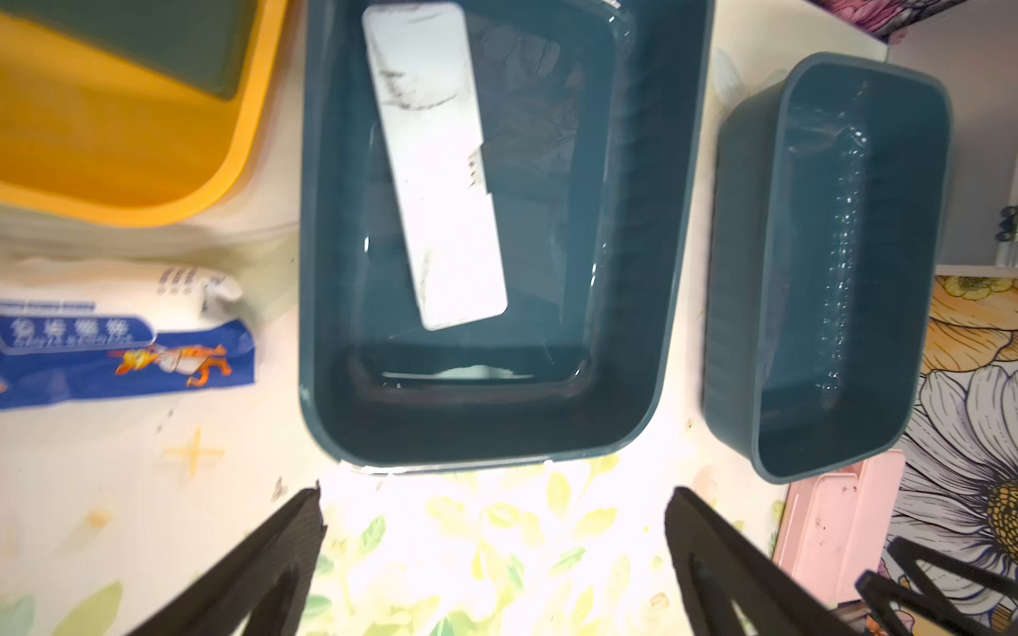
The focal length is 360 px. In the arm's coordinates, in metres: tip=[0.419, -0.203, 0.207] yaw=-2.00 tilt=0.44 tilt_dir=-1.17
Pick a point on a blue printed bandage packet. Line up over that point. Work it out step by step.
Blue printed bandage packet: at (107, 327)
Where the gripper would land: (422, 342)
Gap right in the image ≈ -0.166 m
Gap up in the image ≈ 0.029 m
Image right, in the arm's axes = (cos(yaw), sin(yaw)) = (cos(-2.00), sin(-2.00)) = (-0.416, -0.909)
Image up, in the arm's axes = (-sin(yaw), cos(yaw)) = (0.909, -0.416)
Move = gap right × image right + gap up × image up = -0.166 × (-0.416, -0.909) + 0.029 × (0.909, -0.416) = (0.095, 0.139) m
Target = tip + move = (0.419, -0.203) + (0.095, 0.139) = (0.514, -0.064) m
Length of the move = √(0.095² + 0.139²) = 0.168 m
Lined up already (within 0.02 m)? 0.168 ≥ 0.02, so no
